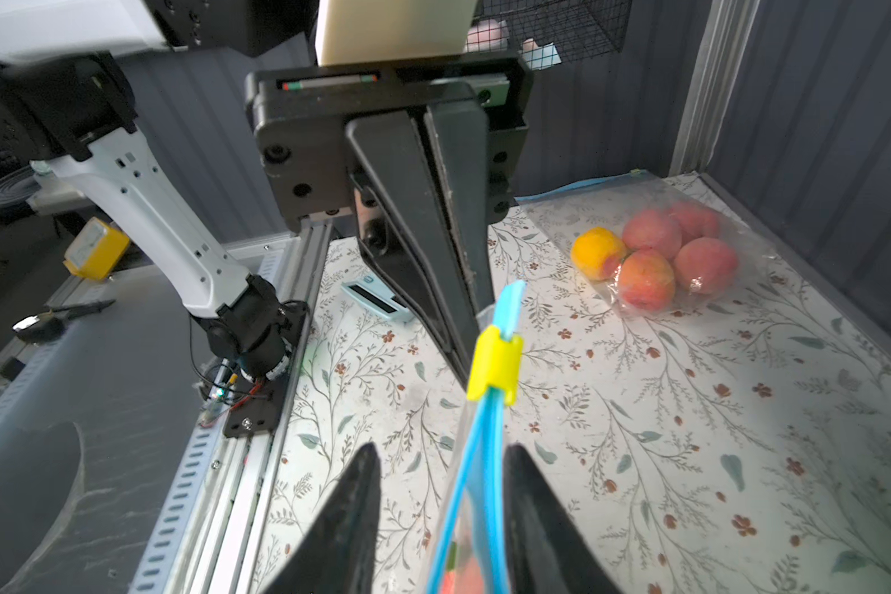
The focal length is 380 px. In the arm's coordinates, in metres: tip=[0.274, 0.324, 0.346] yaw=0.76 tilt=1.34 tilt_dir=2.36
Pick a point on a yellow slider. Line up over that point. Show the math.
Yellow slider: pixel (495, 361)
Spot straight below the gripper: below the picture
Error right in the picture ≈ 0.015 m
Error up in the picture ≈ 0.011 m
Picture right, in the arm's axes = (cos(yaw), sin(yaw)) = (cos(0.76), sin(0.76)) = (0.725, 0.689)
Picture up, in the arm's axes = (-sin(yaw), cos(yaw)) = (-0.689, 0.725)
Move = error right × picture right + error up × picture up = 0.015 × (0.725, 0.689) + 0.011 × (-0.689, 0.725) = (0.003, 0.018) m
Goal = tip + move = (0.274, 0.324) + (0.003, 0.018) = (0.277, 0.342) m
Distance to move = √(0.003² + 0.018²) = 0.018 m
Lined up to begin with (within 0.02 m)? 0.018 < 0.02, so yes
